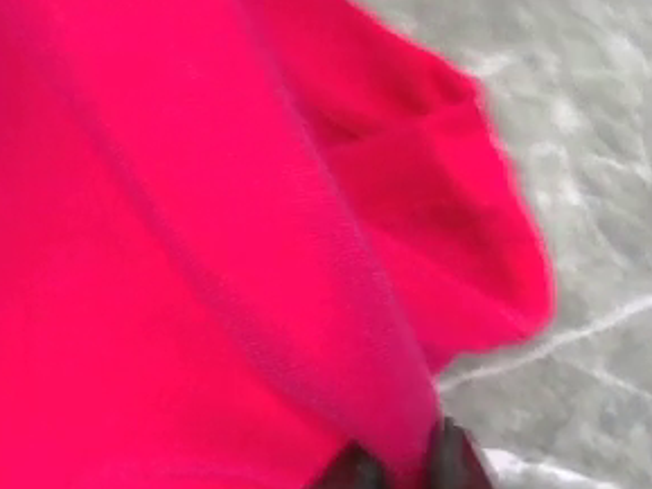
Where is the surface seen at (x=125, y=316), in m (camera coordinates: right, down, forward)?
(-0.045, 0.017, 0.209)

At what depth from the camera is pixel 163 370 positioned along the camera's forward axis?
210 millimetres

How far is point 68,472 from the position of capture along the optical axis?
0.210 metres

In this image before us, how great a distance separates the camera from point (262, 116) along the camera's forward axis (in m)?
0.199

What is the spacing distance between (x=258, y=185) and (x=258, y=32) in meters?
0.038

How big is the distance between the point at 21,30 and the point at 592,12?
13.5 centimetres

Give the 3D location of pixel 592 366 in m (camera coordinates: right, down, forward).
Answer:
(0.073, 0.033, 0.236)

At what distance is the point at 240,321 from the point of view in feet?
0.641

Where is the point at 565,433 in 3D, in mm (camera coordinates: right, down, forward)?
(66, 52, 236)

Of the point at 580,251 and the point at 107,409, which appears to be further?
the point at 580,251

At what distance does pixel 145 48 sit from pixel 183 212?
3.5cm

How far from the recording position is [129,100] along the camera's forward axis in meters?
0.197

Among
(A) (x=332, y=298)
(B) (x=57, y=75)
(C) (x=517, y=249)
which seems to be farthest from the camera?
(C) (x=517, y=249)

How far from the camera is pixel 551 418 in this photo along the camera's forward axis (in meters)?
0.236

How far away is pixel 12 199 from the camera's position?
207 millimetres

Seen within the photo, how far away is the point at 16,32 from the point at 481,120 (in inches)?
4.20

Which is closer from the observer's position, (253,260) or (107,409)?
(253,260)

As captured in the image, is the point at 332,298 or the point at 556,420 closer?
the point at 332,298

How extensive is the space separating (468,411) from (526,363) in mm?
20

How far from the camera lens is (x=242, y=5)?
0.207 metres

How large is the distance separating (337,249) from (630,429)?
0.112 metres

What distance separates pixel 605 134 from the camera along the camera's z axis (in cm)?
23.1

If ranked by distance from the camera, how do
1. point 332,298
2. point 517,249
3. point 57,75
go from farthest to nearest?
point 517,249
point 57,75
point 332,298
